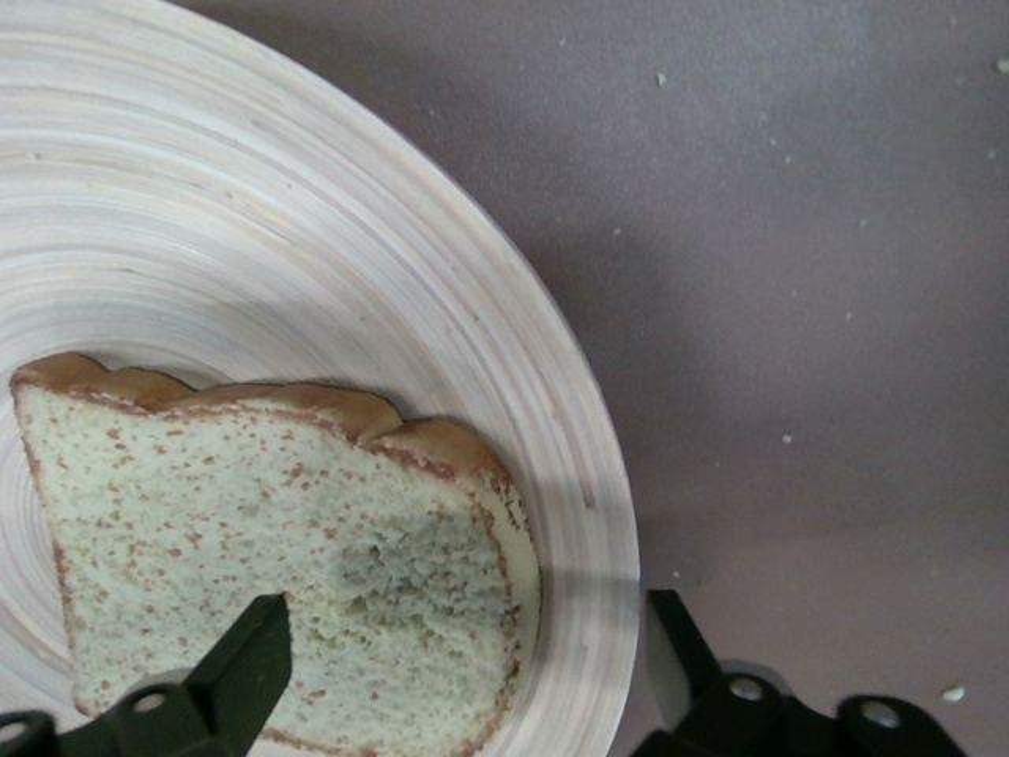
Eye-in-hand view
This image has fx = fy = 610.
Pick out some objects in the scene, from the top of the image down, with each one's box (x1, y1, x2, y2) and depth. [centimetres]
round wooden plate: [0, 0, 639, 757]; 15.3 cm
bread slice: [11, 353, 539, 757]; 15.8 cm

